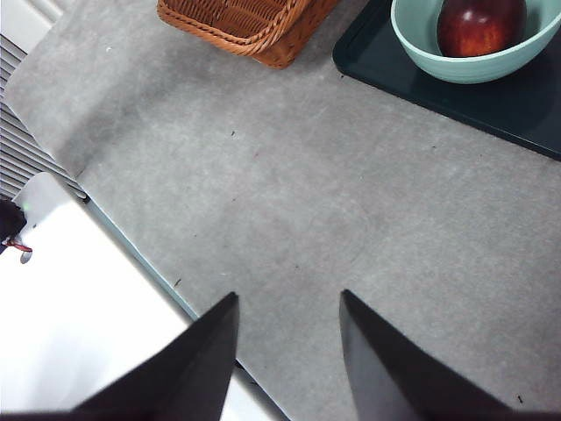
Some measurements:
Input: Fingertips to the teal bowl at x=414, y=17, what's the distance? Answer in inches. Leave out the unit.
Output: 11.5
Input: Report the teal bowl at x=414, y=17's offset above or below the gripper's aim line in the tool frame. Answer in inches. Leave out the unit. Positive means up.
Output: 4.0
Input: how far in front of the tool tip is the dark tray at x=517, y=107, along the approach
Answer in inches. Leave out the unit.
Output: 7.8
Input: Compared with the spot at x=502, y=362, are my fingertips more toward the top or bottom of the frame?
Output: top
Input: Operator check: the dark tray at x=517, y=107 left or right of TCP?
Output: right
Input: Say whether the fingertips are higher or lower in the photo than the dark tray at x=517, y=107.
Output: lower
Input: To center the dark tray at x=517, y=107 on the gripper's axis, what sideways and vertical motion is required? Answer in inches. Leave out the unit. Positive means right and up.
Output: [6.7, 1.4]
